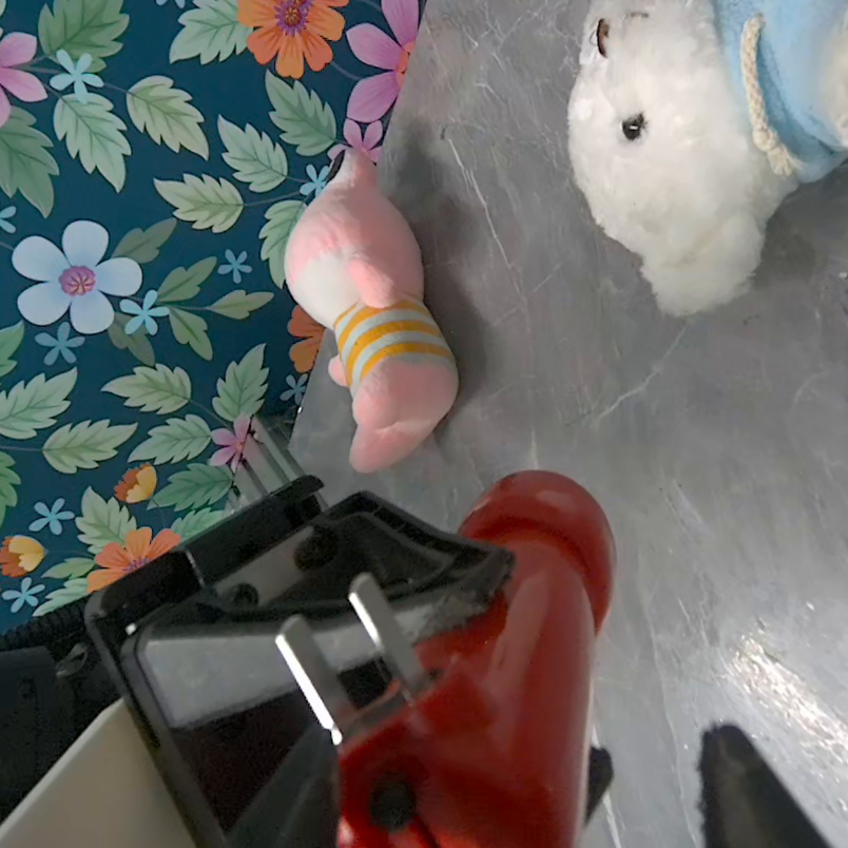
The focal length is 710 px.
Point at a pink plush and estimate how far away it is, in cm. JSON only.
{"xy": [349, 261], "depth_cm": 45.0}
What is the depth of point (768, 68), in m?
0.26
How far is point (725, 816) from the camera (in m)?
0.08
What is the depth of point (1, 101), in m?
0.47
